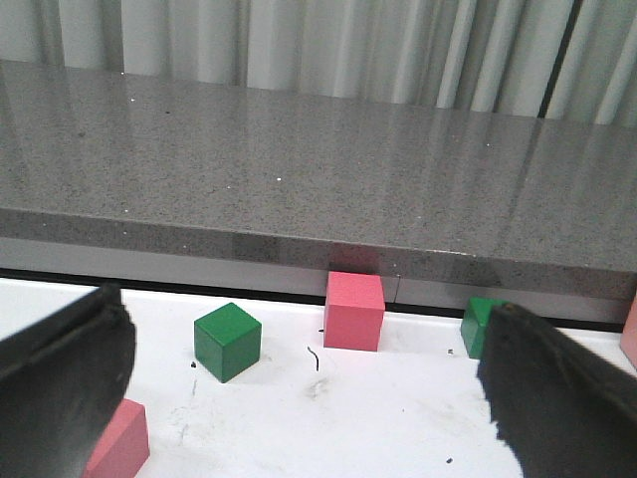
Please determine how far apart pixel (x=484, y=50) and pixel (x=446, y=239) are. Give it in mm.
672 mm

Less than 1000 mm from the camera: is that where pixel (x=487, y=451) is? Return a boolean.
true

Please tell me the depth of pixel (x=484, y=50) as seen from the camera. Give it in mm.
1079 mm

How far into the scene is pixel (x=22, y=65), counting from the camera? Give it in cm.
107.7 cm

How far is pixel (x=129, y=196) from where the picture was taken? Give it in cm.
59.3 cm

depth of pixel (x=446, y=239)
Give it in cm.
57.7 cm

